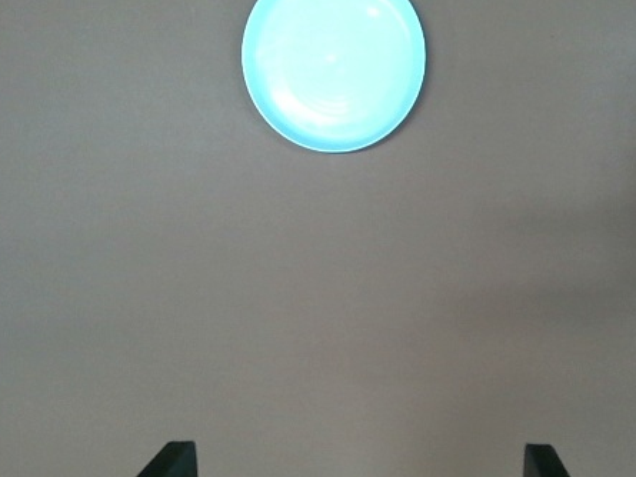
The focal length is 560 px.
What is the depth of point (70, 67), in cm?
58.1
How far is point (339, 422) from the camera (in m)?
0.651
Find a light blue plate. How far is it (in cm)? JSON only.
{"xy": [333, 54], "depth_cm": 56.0}
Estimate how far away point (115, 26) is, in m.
0.571
